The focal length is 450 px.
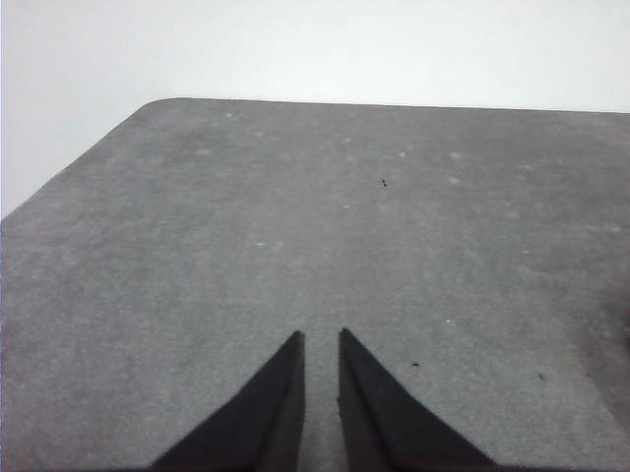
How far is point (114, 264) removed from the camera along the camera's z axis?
343mm

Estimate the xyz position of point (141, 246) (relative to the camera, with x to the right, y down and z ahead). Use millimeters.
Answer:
(-147, 8, 364)

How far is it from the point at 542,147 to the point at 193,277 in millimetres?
465

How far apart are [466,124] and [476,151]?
101 mm

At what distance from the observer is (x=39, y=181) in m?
0.76

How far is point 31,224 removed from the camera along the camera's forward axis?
38.7cm

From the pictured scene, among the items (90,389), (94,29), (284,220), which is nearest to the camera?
(90,389)

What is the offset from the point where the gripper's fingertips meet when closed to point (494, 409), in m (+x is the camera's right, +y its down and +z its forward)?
(0.092, 0.064, 0.120)

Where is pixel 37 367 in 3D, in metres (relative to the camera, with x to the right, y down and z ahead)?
(-0.164, 0.076, 0.259)

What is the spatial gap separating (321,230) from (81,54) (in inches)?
20.37

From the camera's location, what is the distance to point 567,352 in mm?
279

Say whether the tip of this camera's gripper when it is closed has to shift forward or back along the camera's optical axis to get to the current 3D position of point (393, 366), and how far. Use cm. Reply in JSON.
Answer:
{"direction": "forward", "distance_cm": 14.3}

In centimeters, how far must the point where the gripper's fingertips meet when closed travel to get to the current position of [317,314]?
18.0

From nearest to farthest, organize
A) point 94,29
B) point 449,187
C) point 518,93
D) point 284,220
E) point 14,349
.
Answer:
point 14,349 → point 284,220 → point 449,187 → point 94,29 → point 518,93

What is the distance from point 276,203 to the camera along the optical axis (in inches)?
16.96

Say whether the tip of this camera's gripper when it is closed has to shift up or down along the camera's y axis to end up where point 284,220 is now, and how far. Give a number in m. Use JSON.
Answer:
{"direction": "up", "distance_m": 0.044}

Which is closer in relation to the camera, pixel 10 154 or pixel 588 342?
pixel 588 342

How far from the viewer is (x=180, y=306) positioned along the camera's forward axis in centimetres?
30.5

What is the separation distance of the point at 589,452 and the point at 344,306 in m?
0.16

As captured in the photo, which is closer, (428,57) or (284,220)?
(284,220)

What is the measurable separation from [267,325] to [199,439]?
0.720 feet

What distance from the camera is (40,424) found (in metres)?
0.23

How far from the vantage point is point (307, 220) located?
404mm

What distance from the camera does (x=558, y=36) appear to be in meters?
0.65

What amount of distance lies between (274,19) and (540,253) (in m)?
0.49

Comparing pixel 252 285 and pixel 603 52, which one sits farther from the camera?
pixel 603 52

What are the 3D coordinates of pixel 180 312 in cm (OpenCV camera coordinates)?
(-9.5, 5.1, 30.0)
